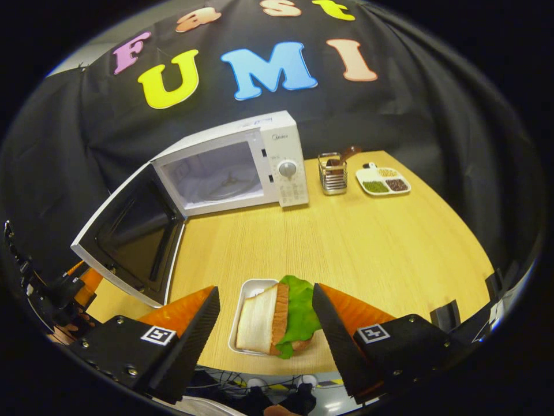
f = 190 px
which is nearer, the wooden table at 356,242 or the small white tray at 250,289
the small white tray
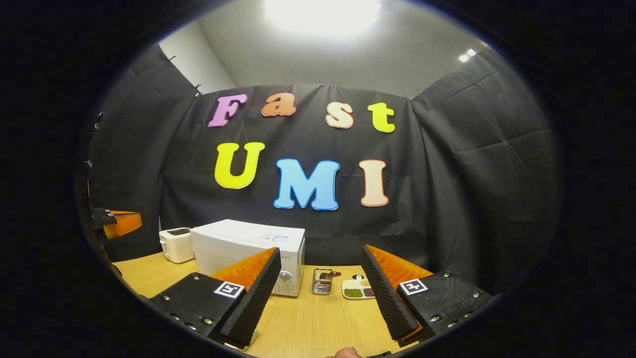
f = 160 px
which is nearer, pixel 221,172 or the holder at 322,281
the holder at 322,281
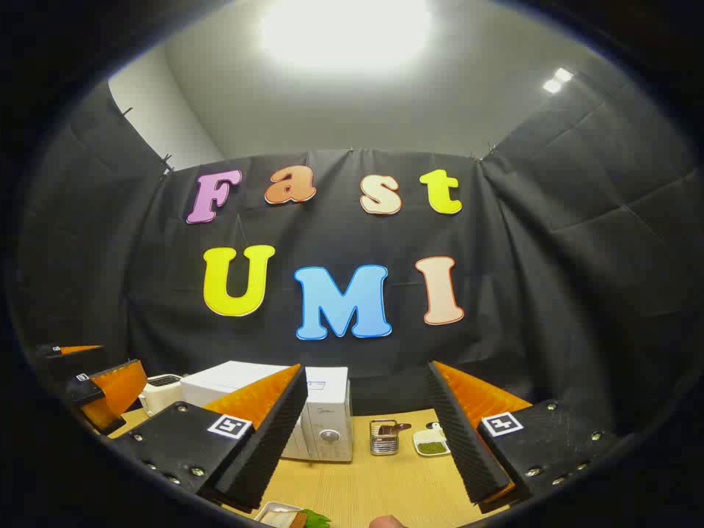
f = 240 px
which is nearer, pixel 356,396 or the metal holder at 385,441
the metal holder at 385,441
